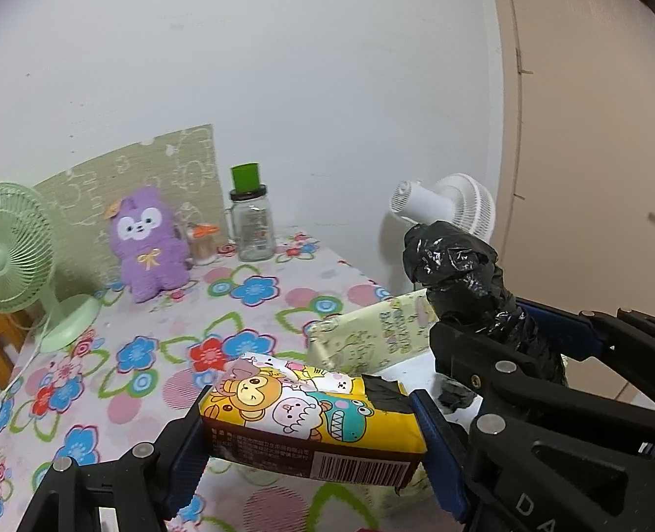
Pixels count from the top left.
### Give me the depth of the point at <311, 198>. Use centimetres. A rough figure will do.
Estimated at 76 centimetres.

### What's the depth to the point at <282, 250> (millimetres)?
It's 631 millimetres away.

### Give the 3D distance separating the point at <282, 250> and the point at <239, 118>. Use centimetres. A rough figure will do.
About 31 centimetres apart.

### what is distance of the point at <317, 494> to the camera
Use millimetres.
206 millimetres, roughly.

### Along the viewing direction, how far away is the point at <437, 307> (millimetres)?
Its depth is about 118 millimetres.

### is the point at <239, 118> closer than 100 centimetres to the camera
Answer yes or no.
Yes.

